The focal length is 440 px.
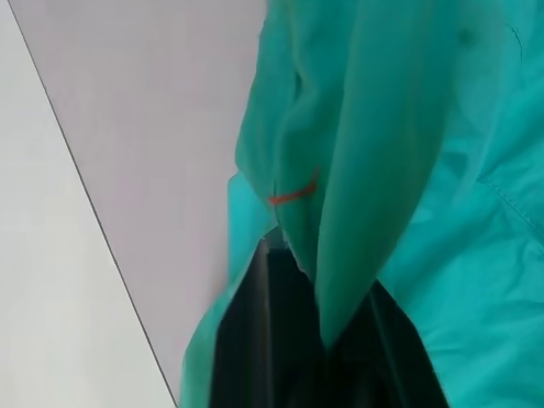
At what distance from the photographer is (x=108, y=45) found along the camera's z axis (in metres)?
0.269

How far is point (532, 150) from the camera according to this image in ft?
0.580

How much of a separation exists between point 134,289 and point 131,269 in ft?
0.040

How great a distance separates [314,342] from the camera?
62 millimetres

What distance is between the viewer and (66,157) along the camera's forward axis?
27.8 centimetres

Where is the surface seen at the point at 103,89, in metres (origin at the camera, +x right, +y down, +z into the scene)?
(-0.106, -0.072, 0.270)

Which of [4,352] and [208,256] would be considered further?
[4,352]

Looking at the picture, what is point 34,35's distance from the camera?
288mm

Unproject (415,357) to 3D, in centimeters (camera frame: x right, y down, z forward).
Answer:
(2.1, 2.3, 6.5)

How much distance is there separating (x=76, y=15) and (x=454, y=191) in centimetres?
25.1

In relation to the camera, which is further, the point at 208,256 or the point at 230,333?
the point at 208,256

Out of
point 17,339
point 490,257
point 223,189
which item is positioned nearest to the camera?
point 490,257

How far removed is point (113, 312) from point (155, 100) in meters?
0.133

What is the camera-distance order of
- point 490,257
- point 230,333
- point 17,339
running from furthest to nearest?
point 17,339
point 490,257
point 230,333

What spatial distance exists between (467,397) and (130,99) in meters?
0.236

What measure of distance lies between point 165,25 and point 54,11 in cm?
8.8

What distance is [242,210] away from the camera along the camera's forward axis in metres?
0.235

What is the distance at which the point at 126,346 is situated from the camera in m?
0.262

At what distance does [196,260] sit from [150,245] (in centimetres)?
3.2

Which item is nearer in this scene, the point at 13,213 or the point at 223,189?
the point at 223,189

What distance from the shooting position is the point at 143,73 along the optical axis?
0.260 m

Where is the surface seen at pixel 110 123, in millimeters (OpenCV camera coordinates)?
(-101, -50, 268)

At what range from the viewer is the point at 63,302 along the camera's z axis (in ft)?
0.912
